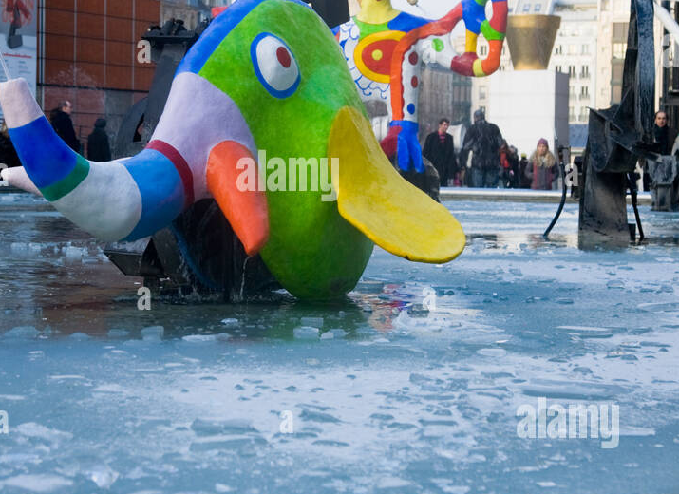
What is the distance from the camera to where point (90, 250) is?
1079cm

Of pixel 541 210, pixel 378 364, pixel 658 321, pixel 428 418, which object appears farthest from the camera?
pixel 541 210

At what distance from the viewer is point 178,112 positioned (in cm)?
691

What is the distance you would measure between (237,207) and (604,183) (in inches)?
268

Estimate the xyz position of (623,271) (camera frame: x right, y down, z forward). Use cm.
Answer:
(207, 18, 950)

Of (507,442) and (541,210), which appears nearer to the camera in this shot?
(507,442)

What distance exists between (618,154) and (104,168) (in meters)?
7.09

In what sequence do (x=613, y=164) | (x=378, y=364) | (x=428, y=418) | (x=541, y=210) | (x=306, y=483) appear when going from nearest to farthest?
1. (x=306, y=483)
2. (x=428, y=418)
3. (x=378, y=364)
4. (x=613, y=164)
5. (x=541, y=210)

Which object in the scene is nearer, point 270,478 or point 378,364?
point 270,478

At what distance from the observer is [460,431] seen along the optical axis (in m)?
4.03

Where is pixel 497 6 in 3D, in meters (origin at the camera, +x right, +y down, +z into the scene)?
(2.18, -3.33, 17.90)

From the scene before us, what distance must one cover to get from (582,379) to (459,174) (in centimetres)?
2480

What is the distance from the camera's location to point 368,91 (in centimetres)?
1961

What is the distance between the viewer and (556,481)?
348 centimetres

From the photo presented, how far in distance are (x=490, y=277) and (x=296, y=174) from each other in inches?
92.7

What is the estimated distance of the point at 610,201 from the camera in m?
12.7

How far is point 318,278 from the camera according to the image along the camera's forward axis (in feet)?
23.0

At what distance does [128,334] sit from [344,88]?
2142 mm

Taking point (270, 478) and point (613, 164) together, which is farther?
point (613, 164)

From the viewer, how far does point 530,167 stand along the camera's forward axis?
2884 centimetres

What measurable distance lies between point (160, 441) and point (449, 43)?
51.8ft

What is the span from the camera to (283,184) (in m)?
6.90

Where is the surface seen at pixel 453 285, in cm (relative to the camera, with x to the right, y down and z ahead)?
(73, 25, 829)
